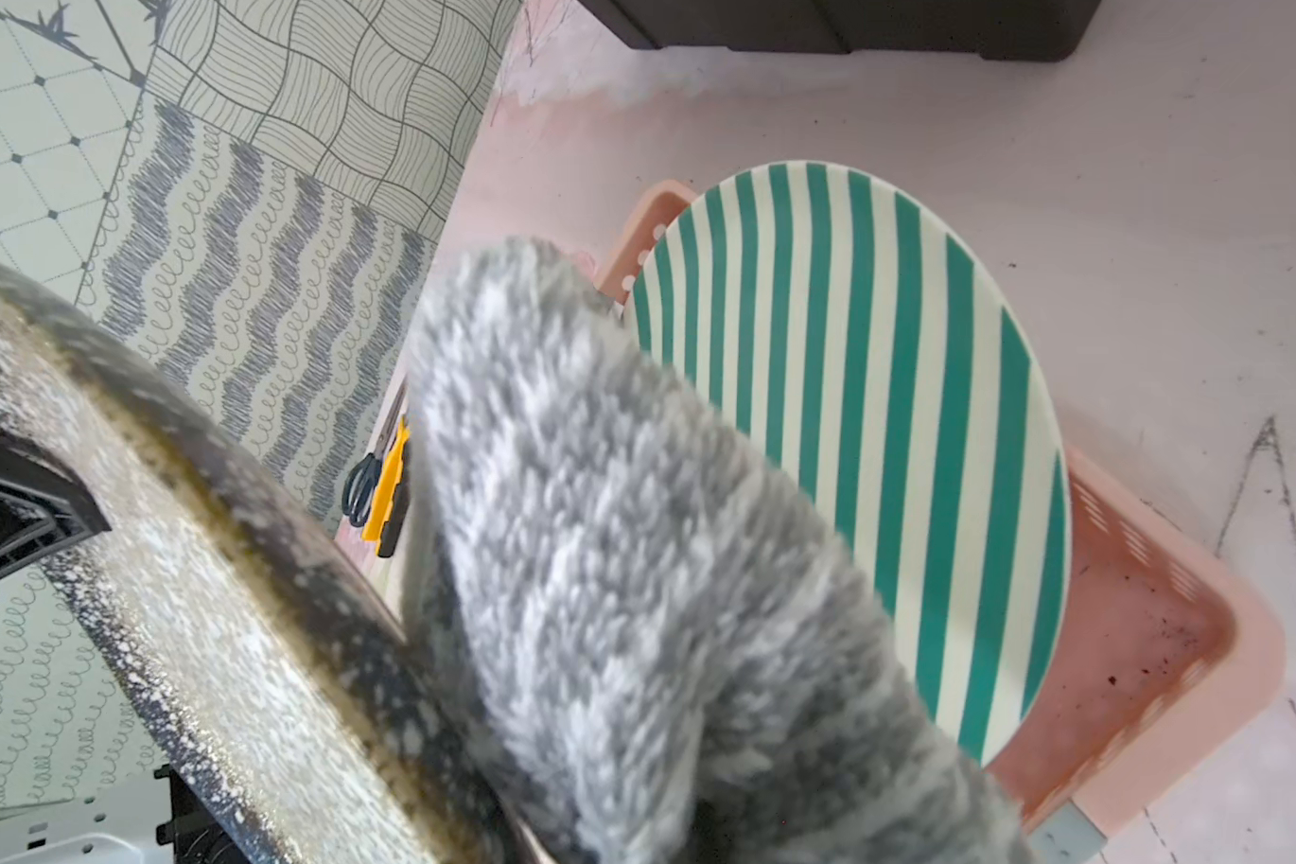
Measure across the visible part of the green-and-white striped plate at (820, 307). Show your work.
True size ≈ 20.0 cm
Opposite edges: (718, 186), (1059, 620)
Size in pixels = √((1059 − 718)² + (620 − 186)²) = 552 px
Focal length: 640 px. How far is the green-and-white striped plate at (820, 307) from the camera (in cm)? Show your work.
Distance from the camera = focal length × true size ÷ size in pixels = 640 × 20.0 ÷ 552 = 23.2 cm
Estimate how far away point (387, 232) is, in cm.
68.6
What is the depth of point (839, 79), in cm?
36.3
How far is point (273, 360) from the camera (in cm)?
65.7
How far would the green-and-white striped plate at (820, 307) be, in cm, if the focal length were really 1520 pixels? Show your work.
Distance from the camera = focal length × true size ÷ size in pixels = 1520 × 20.0 ÷ 552 = 55.1 cm
